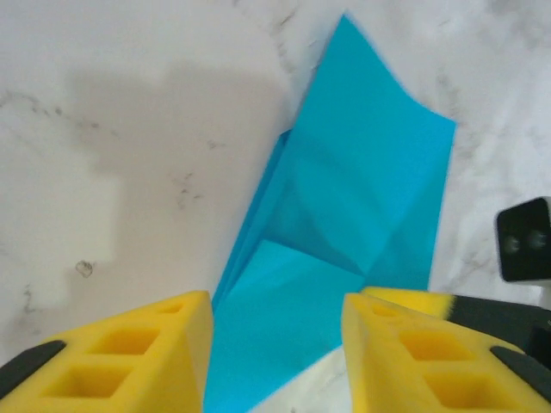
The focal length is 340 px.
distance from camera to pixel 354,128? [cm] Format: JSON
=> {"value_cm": 16.2}
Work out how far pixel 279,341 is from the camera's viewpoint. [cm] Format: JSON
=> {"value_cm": 14.4}
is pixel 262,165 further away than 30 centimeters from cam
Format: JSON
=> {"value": false}
